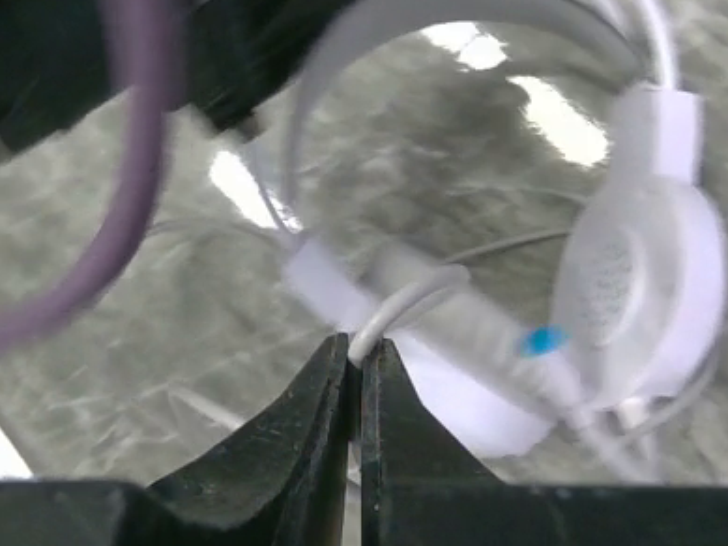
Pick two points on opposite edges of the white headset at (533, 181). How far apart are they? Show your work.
Actual size ≈ 16.6 cm
Endpoints: (297, 97), (727, 251)
Apparent size = sqrt((727 - 297)^2 + (251 - 97)^2) = 457 px
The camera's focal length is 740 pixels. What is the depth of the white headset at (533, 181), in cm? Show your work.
Depth = focal length * actual size / apparent size = 740 * 16.6 / 457 = 26.9 cm
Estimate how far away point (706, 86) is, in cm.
33.5
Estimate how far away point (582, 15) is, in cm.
30.4
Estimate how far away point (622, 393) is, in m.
0.251
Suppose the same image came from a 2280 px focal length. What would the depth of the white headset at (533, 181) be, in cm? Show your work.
Depth = focal length * actual size / apparent size = 2280 * 16.6 / 457 = 82.8 cm
